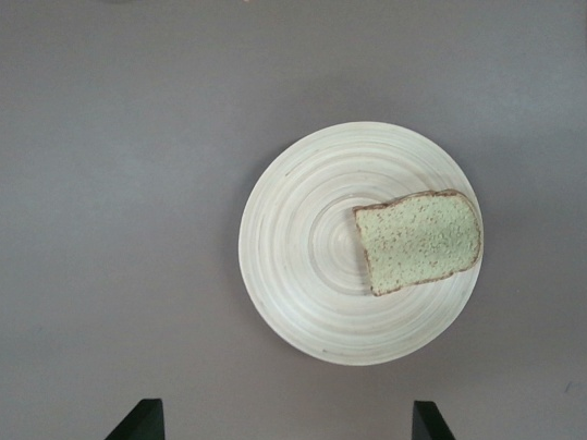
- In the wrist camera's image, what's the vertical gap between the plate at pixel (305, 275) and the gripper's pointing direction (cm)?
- 1.7 cm up
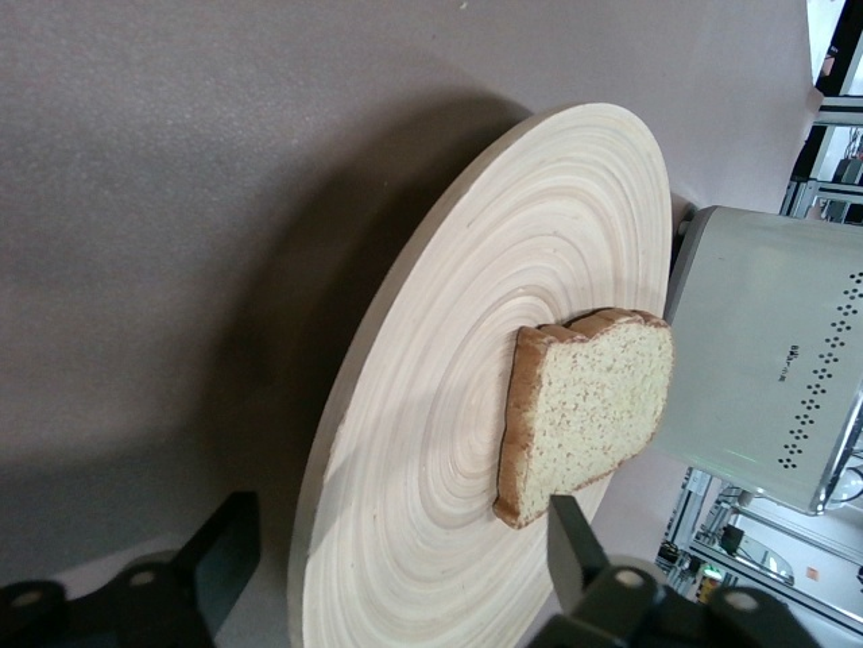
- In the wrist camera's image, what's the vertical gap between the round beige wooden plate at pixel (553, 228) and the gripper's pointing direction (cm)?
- 10.2 cm up
